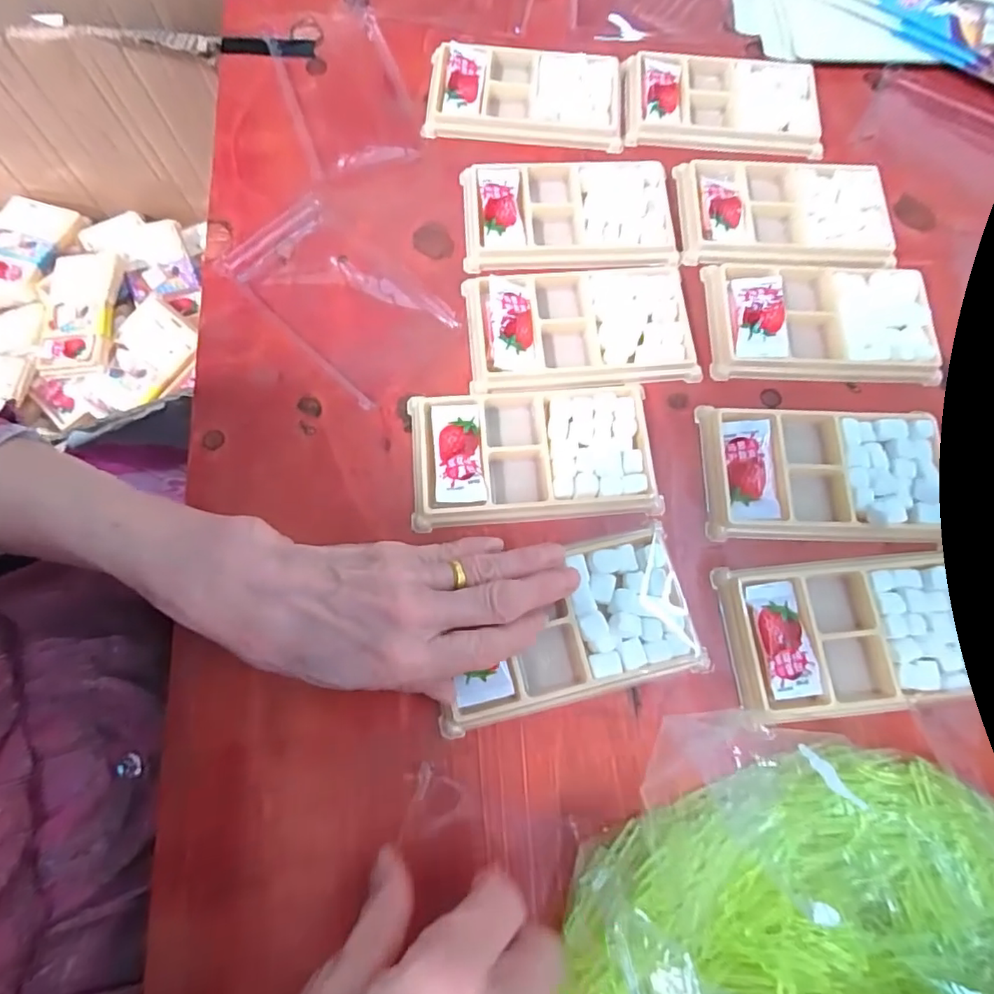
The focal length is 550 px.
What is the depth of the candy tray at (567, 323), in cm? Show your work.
Edges: (468, 336), (688, 323)
Real size ≈ 13.2 cm
Apparent size = sqrt((688 - 468)^2 + (336 - 323)^2) = 220 px
Distance = focal length * real size / apparent size = 550 * 13.2 / 220 = 33.0 cm
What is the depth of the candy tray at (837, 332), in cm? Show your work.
Edges: (707, 322), (934, 327)
Real size ≈ 13.8 cm
Apparent size = sqrt((934 - 707)^2 + (327 - 322)^2) = 227 px
Distance = focal length * real size / apparent size = 550 * 13.8 / 227 = 33.4 cm
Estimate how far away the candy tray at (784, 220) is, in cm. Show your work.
Edges: (678, 212), (889, 213)
Real size ≈ 13.8 cm
Apparent size = sqrt((889 - 678)^2 + (213 - 212)^2) = 211 px
Distance = focal length * real size / apparent size = 550 * 13.8 / 211 = 36.0 cm
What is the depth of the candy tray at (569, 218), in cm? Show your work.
Edges: (464, 221), (671, 211)
Real size ≈ 13.2 cm
Apparent size = sqrt((671 - 464)^2 + (221 - 211)^2) = 207 px
Distance = focal length * real size / apparent size = 550 * 13.2 / 207 = 35.1 cm
